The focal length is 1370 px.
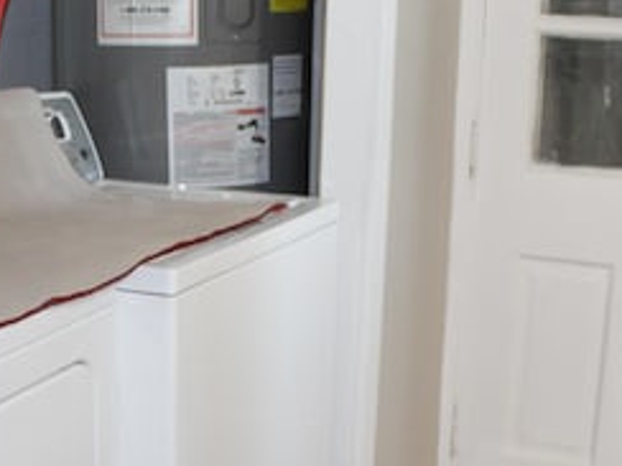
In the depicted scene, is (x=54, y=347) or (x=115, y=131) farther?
(x=115, y=131)

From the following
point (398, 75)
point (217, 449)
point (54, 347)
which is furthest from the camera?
point (398, 75)

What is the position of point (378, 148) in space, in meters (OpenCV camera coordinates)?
(0.12, -0.15, 2.46)

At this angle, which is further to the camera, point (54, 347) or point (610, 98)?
point (610, 98)

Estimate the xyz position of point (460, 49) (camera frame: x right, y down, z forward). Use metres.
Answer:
(0.31, -0.38, 2.94)

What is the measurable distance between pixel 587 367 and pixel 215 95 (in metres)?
1.00

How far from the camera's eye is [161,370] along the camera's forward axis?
1855mm

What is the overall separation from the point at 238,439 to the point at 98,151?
827mm

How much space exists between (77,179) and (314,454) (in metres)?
0.64

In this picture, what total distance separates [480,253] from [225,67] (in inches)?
28.8

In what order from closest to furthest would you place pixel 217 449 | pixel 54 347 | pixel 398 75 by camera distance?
pixel 54 347
pixel 217 449
pixel 398 75

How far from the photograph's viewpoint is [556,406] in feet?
9.90

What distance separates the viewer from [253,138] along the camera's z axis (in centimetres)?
274

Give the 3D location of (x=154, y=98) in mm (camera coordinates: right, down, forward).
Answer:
(-302, -261, 2627)

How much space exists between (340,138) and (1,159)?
24.1 inches

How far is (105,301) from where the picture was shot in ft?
5.93

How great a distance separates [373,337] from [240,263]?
0.56 meters

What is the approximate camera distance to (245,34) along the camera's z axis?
2.68 m

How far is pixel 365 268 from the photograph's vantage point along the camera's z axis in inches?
97.6

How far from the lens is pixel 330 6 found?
2.43 m

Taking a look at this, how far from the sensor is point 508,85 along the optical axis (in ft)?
9.67

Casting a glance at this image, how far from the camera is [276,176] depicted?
279 cm

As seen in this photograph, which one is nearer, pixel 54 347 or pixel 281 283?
pixel 54 347
